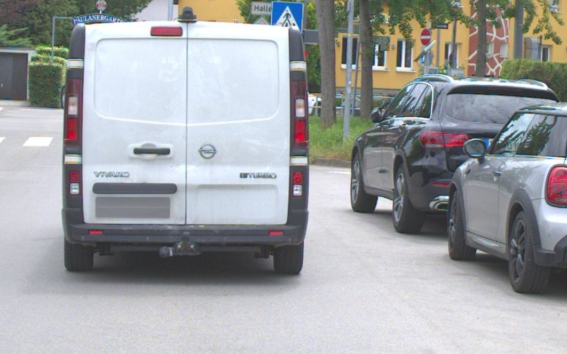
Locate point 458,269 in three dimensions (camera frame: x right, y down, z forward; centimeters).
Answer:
(145, 76, 1521)

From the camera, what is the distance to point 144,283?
13.4 meters

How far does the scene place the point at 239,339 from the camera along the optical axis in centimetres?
1072

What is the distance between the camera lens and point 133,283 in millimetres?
13459

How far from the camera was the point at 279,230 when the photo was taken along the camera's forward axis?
13068mm

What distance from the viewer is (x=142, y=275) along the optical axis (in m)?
14.0

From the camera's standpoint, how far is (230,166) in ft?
42.8

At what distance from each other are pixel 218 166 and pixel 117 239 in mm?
905

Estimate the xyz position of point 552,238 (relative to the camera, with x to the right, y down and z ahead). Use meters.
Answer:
(1.92, 0.44, 13.14)

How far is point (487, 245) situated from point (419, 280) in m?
1.33

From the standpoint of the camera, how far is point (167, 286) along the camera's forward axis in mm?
13292

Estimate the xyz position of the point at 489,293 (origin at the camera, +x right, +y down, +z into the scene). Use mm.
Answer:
(1511, 851, 13518)

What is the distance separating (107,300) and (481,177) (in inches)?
172

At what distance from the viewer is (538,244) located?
13.4m

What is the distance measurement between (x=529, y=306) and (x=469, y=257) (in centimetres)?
320

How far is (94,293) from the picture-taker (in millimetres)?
12743
